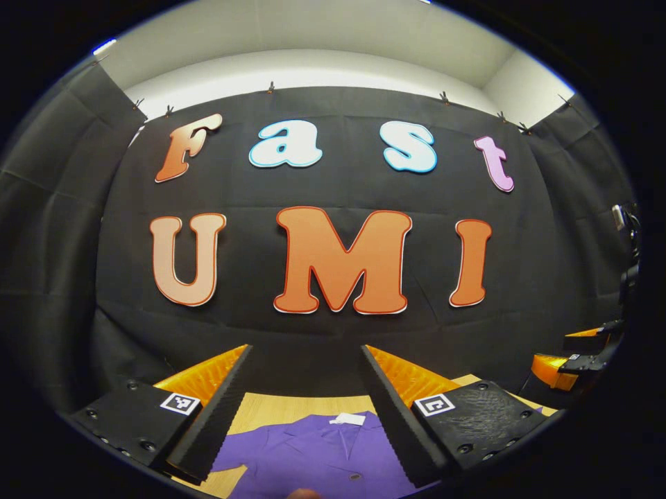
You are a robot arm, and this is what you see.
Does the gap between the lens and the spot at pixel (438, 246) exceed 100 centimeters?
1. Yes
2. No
2
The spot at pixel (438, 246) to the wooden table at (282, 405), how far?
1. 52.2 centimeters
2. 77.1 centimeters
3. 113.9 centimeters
2
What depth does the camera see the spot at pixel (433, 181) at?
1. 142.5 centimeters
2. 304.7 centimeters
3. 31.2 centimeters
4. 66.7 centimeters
4
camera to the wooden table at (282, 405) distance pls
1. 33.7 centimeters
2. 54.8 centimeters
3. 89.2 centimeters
2
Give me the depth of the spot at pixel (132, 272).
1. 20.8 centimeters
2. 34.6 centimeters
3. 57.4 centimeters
3
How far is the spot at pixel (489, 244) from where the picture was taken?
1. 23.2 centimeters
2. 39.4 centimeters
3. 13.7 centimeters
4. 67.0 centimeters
4
